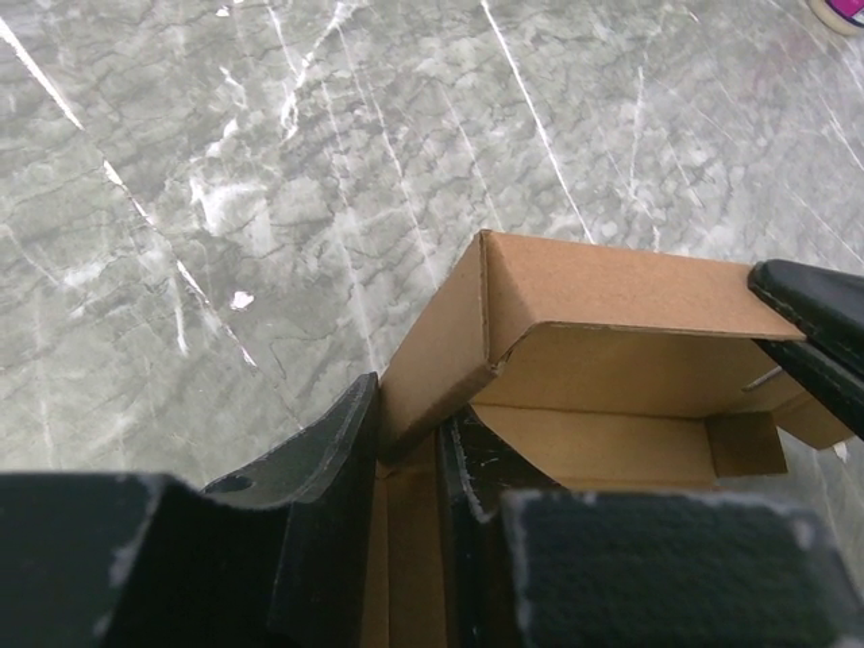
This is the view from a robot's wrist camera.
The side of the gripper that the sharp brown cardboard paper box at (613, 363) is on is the right.
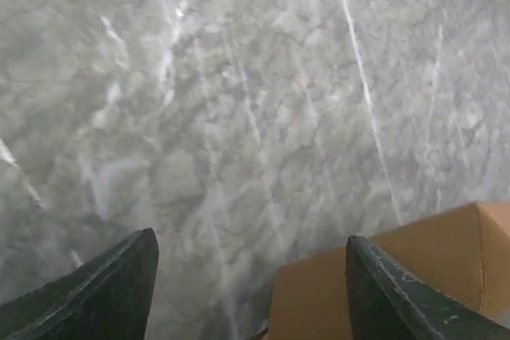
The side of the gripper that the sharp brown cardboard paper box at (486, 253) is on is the right.
